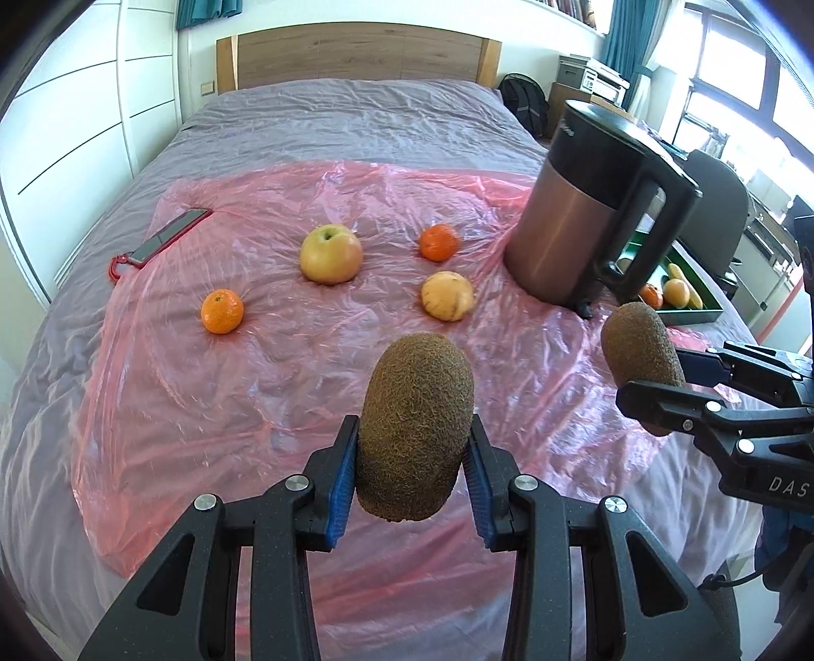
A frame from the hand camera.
The brown kiwi has a width of 0.038 m.
The distance separating the pink plastic sheet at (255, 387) and the phone at (171, 237) is roughly 0.351 m.
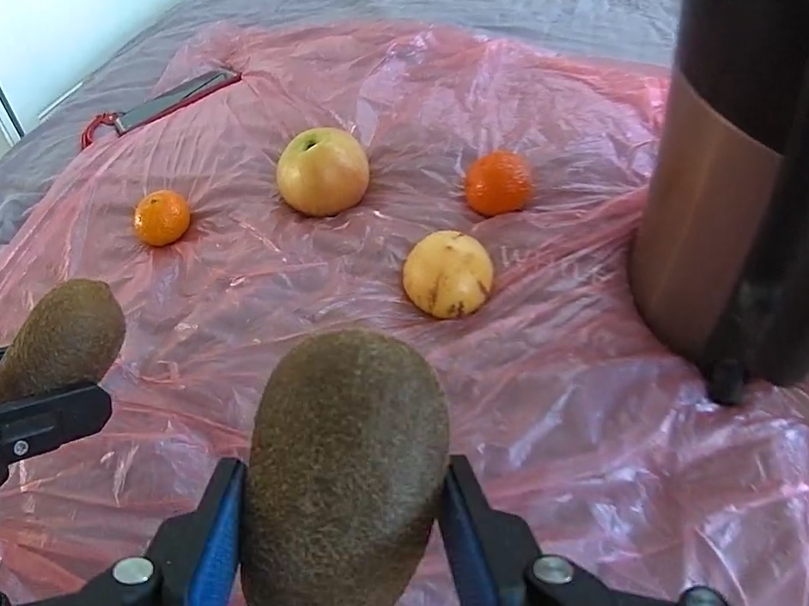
The yellow fruit has a width of 0.054 m.
The distance separating the apple at (323, 172) and the yellow fruit at (447, 275) is roughly 0.124 m.
